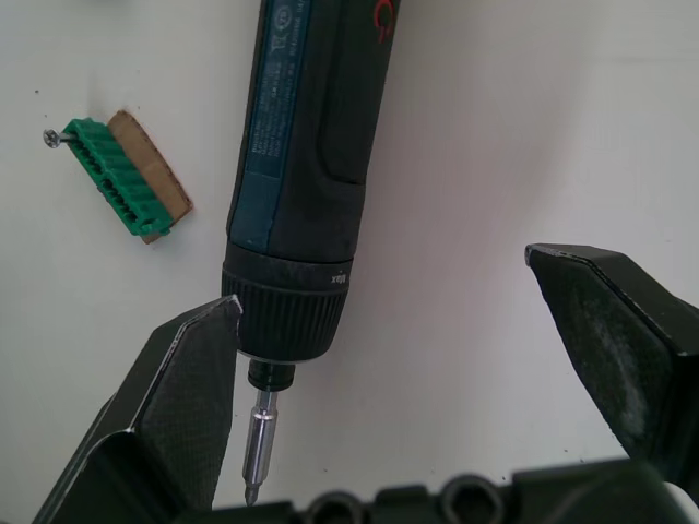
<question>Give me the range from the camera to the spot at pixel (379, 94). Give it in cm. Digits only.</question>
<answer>11.0</answer>
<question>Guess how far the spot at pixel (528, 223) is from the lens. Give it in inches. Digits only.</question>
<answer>4.7</answer>
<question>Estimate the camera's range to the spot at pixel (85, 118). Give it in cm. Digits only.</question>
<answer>14.9</answer>
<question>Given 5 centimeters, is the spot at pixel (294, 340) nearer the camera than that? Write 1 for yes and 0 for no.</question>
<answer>0</answer>
